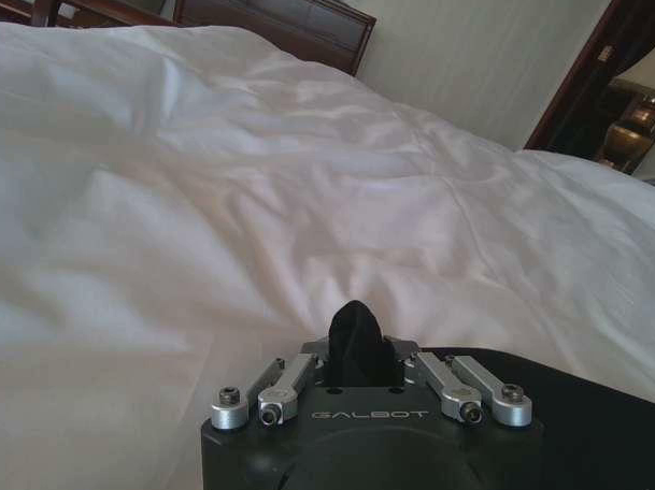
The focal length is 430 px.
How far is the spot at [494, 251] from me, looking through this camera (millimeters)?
It's roughly 382 mm from the lens.
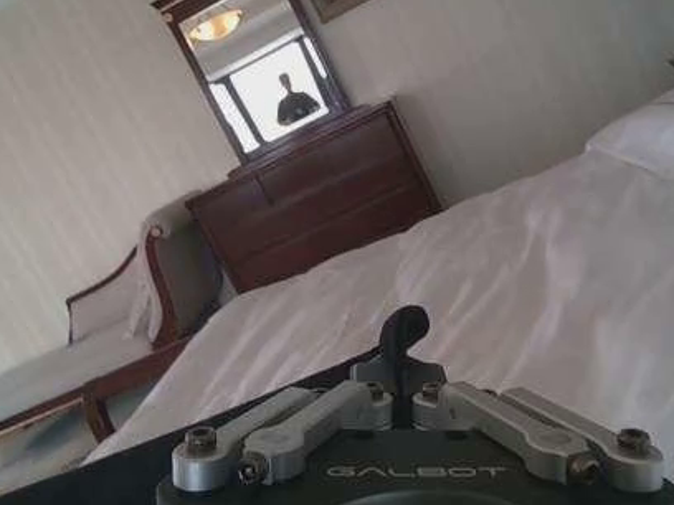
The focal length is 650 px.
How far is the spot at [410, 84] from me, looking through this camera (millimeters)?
It's roughly 3491 mm from the lens.
